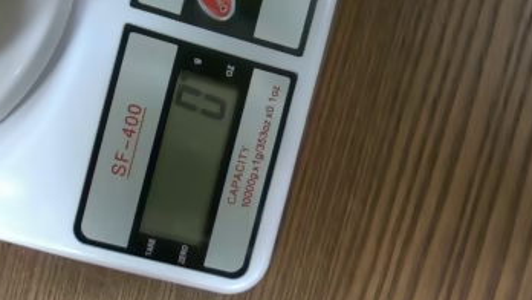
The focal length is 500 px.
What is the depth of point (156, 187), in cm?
15.3
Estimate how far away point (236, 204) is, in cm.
15.6
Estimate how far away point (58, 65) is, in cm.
14.8
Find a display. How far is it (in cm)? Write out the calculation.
Pixel: (181, 199)
Edge pixels: (172, 239), (212, 80)
Span in the image = √((212 - 172)² + (239 - 80)²) = 164 px
True span ≈ 5.1 cm
Distance = focal length · true span / span in the image = 500 · 5.1 / 164 = 15.5 cm
